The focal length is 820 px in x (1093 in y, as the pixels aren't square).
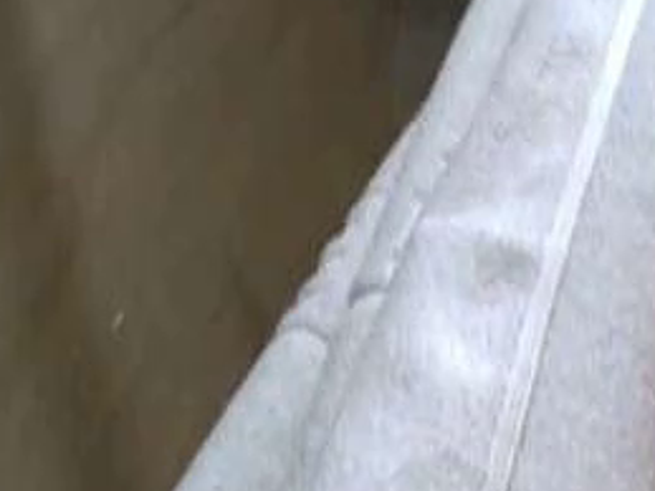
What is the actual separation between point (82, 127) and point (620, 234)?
922 mm

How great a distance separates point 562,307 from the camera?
0.310 metres

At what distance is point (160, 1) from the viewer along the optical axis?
122.4 centimetres

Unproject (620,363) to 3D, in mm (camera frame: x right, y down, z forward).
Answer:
(111, 33, 298)

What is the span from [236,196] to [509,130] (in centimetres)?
98.1

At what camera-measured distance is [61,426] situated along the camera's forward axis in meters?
1.130

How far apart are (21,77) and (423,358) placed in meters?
0.880

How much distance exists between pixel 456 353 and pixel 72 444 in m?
0.926

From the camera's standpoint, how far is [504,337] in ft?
1.009

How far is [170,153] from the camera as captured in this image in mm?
1243

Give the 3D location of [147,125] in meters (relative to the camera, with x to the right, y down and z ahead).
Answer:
(-0.230, -0.118, 1.215)

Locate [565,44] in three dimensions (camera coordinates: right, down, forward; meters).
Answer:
(0.117, -0.073, 0.396)

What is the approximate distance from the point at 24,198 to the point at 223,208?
304mm

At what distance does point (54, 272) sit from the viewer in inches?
43.99

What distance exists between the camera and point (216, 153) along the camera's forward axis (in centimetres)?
130.0

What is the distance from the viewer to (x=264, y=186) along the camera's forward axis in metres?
1.376

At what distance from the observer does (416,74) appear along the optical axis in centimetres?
156.9
